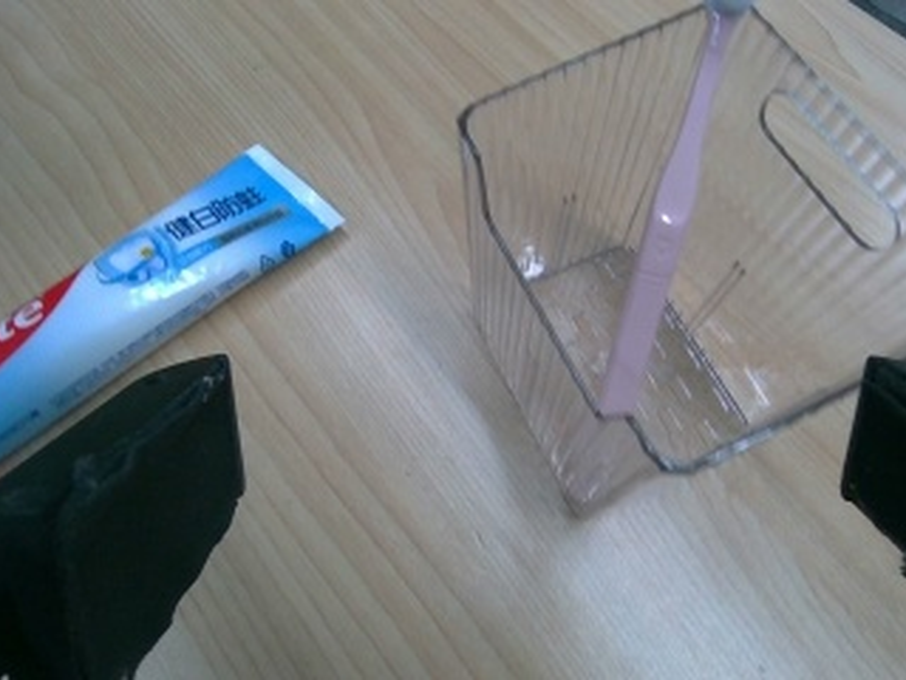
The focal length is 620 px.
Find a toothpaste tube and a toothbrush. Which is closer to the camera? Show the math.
Toothpaste tube: at (21, 375), depth ≈ 21.0 cm
Toothbrush: at (672, 208), depth ≈ 18.4 cm
Comparison: 18.4 < 21.0
Closer: toothbrush
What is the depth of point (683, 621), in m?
0.211
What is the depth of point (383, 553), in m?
0.217
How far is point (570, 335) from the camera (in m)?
0.255
